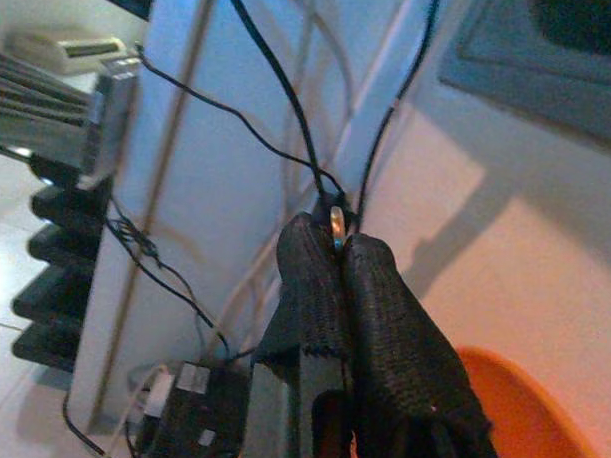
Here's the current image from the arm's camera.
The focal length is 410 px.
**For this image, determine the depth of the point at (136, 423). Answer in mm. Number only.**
531

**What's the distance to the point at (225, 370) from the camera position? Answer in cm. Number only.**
49.9

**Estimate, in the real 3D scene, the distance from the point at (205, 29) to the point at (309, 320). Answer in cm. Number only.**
33.8

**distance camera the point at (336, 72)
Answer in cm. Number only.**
36.2

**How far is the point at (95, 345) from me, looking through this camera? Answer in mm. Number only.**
505

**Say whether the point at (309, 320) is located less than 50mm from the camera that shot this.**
no

